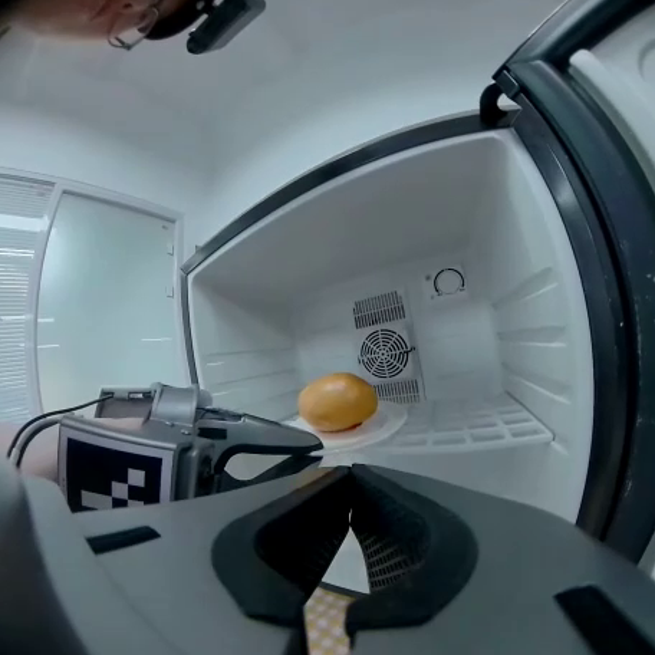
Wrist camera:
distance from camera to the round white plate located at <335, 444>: 21.1 centimeters
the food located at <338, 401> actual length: 8.5 centimeters
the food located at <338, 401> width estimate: 6.0 centimeters
